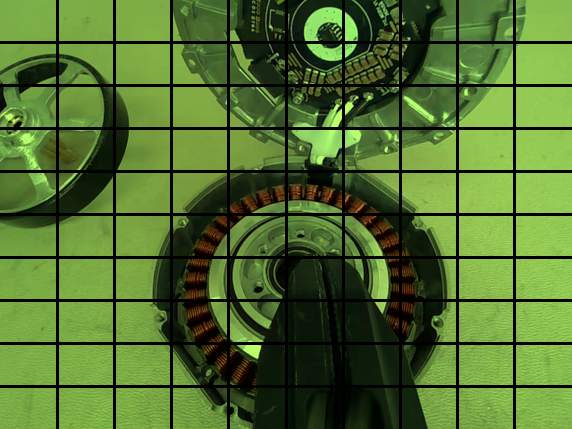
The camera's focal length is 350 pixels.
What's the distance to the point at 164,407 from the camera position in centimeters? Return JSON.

{"value_cm": 11.8}

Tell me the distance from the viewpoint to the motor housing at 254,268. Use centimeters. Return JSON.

{"value_cm": 11.9}

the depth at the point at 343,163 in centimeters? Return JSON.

{"value_cm": 13.2}

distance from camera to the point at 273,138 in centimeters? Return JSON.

{"value_cm": 13.3}

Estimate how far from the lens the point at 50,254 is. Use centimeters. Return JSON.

{"value_cm": 15.1}

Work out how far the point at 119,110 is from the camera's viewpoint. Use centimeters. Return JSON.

{"value_cm": 16.1}

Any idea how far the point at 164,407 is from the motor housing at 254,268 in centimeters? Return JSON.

{"value_cm": 5.6}

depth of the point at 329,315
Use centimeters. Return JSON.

{"value_cm": 7.3}

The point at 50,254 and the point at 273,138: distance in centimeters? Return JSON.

{"value_cm": 10.9}

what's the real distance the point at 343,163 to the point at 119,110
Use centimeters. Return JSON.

{"value_cm": 10.6}

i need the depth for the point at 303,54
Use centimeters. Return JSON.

{"value_cm": 10.7}

